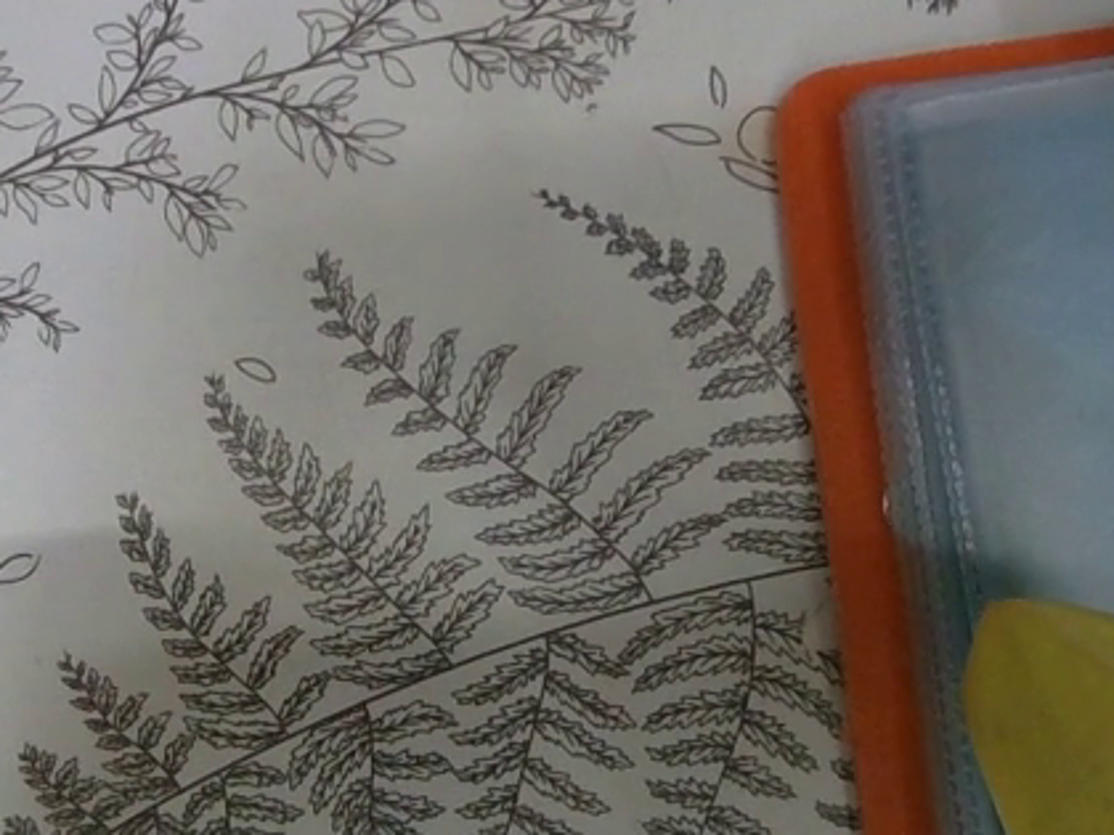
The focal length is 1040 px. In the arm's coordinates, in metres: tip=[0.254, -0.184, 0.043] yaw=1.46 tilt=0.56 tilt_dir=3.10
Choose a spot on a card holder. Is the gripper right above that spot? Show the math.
Card holder: at (1030, 444)
Going straight down, the gripper lands at: (460, 600)
Gap right in the picture ≈ 0.062 m
Gap up in the picture ≈ 0.018 m
Picture right, in the arm's axes = (cos(yaw), sin(yaw)) = (cos(1.46), sin(1.46)) = (0.111, 0.994)
Picture up, in the arm's axes = (-sin(yaw), cos(yaw)) = (-0.994, 0.111)
Move = gap right * picture right + gap up * picture up = 0.062 * (0.111, 0.994) + 0.018 * (-0.994, 0.111) = (-0.011, 0.064) m
Target = tip + move = (0.254, -0.184) + (-0.011, 0.064) = (0.243, -0.120) m
Distance to move = sqrt((-0.011)^2 + 0.064^2) = 0.065 m
Lined up (within 0.02 m)? 0.065 >= 0.02, so no
